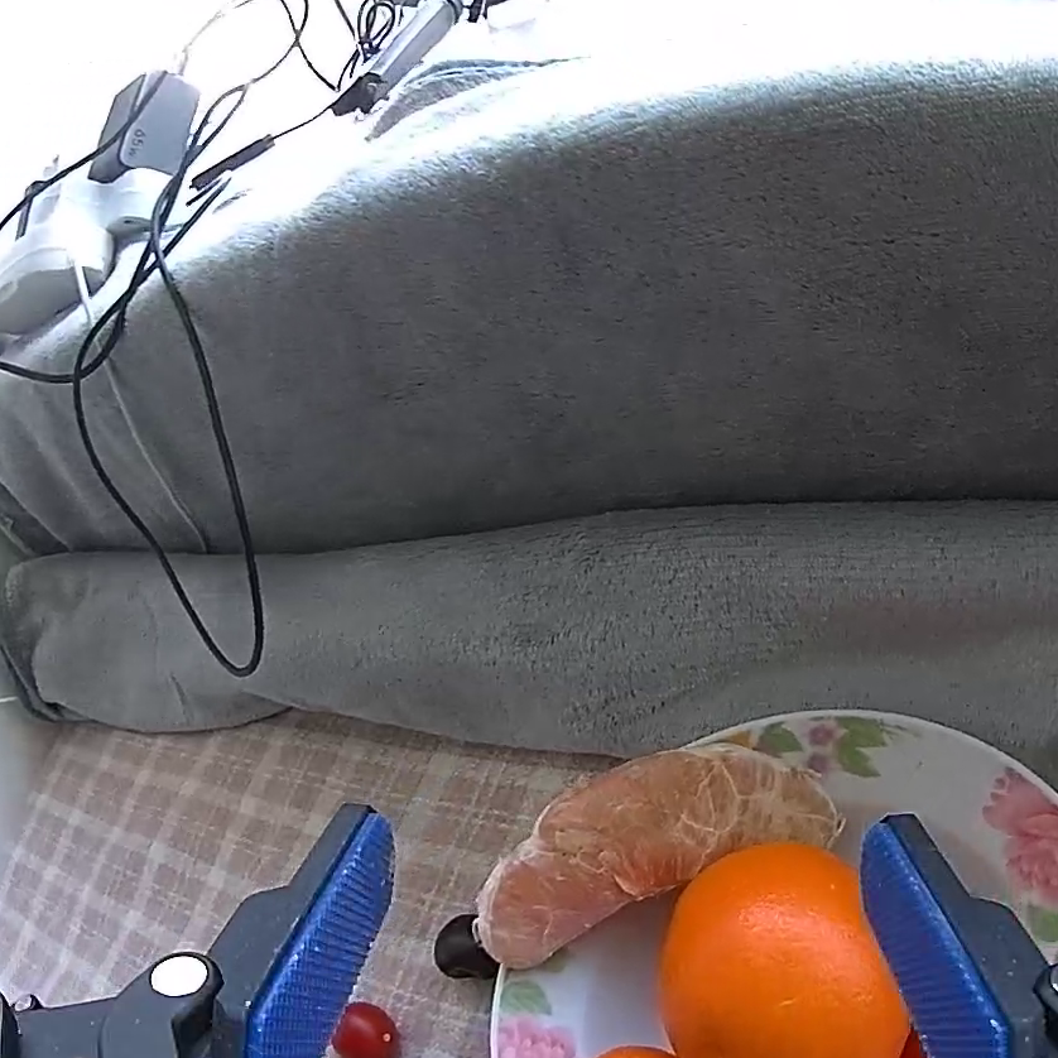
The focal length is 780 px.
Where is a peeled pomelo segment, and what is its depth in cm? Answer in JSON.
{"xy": [640, 827], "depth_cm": 20.6}
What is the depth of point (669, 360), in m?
0.203
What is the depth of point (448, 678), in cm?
27.6
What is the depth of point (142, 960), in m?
0.293
